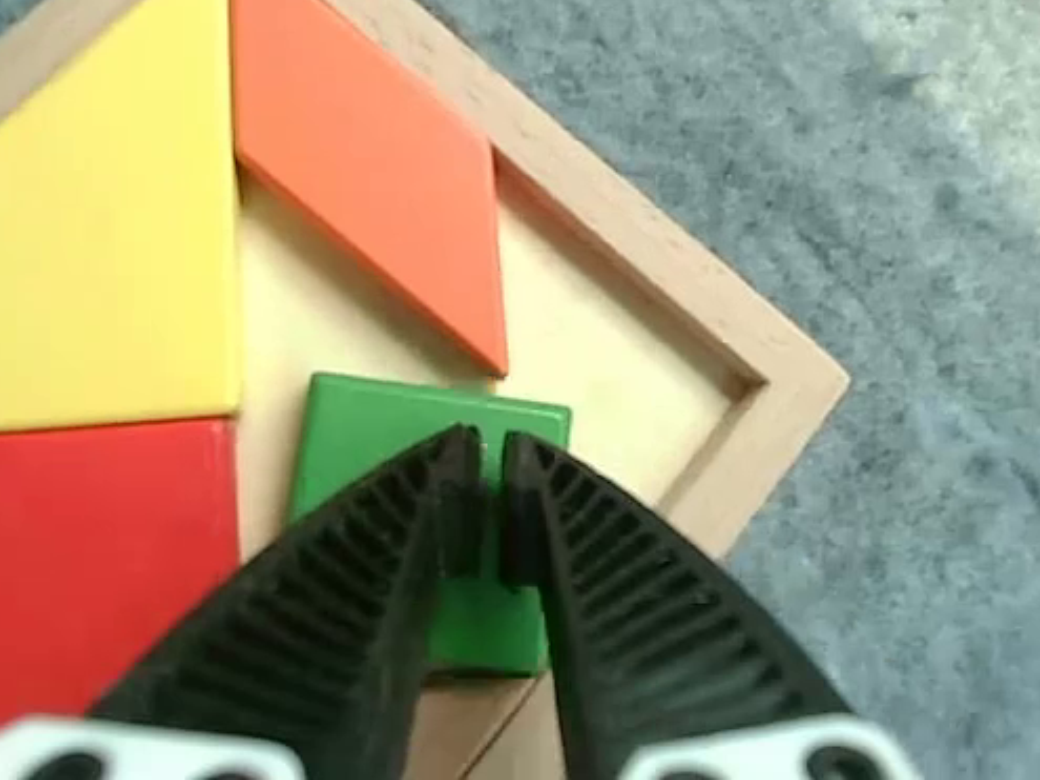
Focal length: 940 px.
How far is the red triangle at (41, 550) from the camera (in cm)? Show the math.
Actual size: about 3.3 cm
Edges: (32, 431), (54, 710)
Size in pixels = sqrt((54 - 32)^2 + (710 - 431)^2) = 280 px
Distance = focal length * actual size / size in pixels = 940 * 3.3 / 280 = 11.1 cm
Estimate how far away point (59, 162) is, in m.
0.125
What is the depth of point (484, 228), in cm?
13.5
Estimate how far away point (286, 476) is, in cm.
12.9
